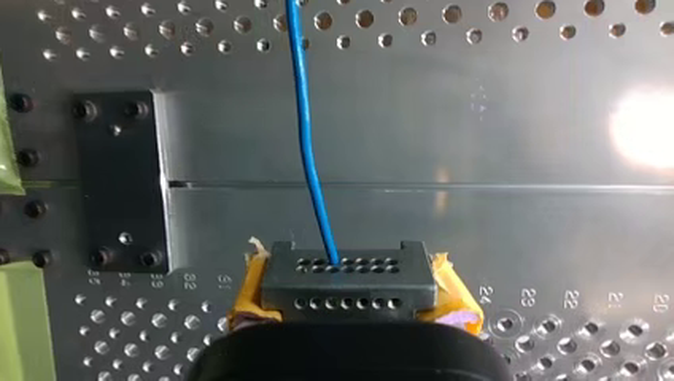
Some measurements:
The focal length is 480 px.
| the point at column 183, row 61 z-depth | 9.6 inches |
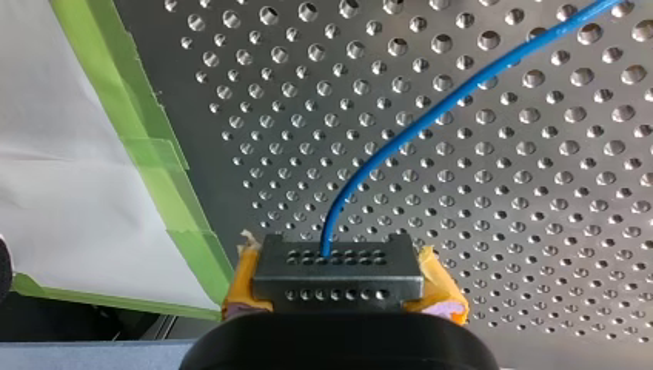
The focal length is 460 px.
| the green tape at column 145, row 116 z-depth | 11.5 inches |
